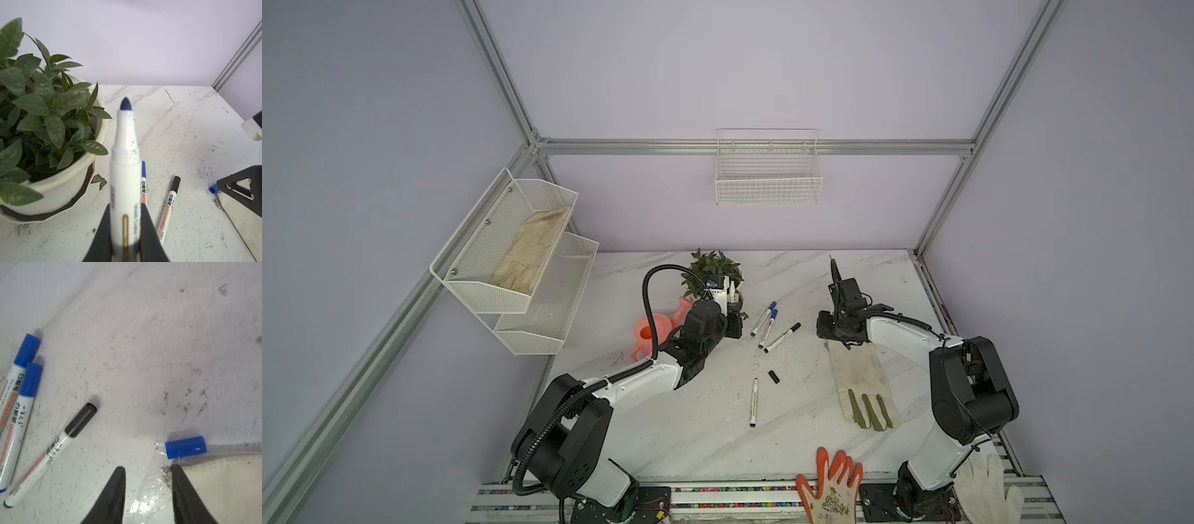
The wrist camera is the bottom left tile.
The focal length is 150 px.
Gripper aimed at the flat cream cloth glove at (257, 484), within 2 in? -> no
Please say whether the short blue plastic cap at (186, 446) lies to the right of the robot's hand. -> yes
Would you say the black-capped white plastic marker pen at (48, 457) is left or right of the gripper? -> left
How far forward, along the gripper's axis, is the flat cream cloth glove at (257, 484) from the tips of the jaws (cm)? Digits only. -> 1.1
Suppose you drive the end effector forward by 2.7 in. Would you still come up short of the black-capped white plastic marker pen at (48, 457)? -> no
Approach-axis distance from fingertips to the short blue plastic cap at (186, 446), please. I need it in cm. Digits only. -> 3.1
